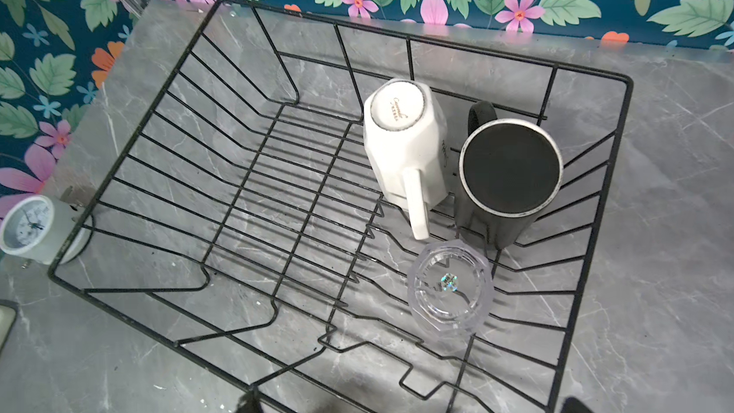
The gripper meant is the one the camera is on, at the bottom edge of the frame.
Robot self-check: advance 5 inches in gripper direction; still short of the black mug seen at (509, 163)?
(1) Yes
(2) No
1

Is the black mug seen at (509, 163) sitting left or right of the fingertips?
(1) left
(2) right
2

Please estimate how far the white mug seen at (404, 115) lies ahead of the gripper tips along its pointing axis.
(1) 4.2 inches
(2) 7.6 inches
2

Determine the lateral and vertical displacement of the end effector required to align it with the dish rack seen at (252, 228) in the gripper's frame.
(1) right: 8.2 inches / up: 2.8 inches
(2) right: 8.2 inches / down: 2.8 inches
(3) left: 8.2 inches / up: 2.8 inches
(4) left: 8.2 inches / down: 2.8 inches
4

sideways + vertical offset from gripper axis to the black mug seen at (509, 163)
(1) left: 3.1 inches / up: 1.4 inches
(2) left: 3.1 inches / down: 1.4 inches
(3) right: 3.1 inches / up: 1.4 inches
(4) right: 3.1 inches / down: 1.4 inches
3

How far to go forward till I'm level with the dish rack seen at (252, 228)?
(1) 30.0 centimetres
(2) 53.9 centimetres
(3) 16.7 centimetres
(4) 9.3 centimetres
1

